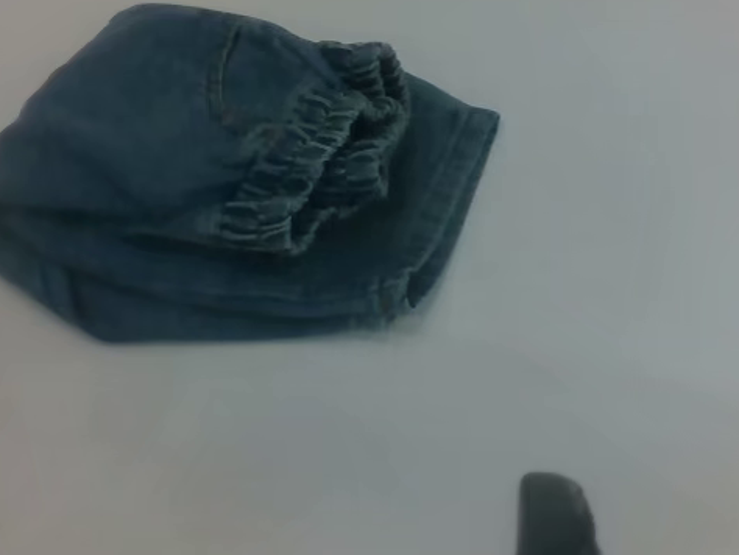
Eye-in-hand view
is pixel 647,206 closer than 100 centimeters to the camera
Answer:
Yes
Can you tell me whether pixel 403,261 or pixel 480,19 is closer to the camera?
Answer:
pixel 403,261
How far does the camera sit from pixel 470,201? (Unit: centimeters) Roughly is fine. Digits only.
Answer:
59
